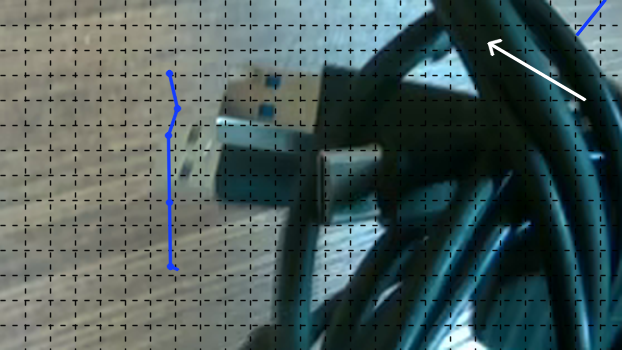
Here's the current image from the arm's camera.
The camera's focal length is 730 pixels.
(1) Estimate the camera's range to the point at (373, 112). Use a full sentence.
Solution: The point at (373, 112) lies at roughly 10.1 centimeters from the camera.
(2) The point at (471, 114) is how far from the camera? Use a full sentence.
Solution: The estimated depth of the point at (471, 114) from the camera is 10.0 centimeters.
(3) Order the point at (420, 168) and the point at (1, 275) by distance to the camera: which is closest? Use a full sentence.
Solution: Of the point at (420, 168) and the point at (1, 275), the one in front from the camera's view is the point at (420, 168).
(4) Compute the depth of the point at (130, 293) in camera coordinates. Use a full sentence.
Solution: The estimated depth of the point at (130, 293) from the camera is 20.3 centimeters.
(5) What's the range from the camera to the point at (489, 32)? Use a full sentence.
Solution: The camera sees the point at (489, 32) at a depth of 8.2 centimeters.
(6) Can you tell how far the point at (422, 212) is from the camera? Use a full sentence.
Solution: The z-distance from the camera to the point at (422, 212) is 9.7 centimeters.
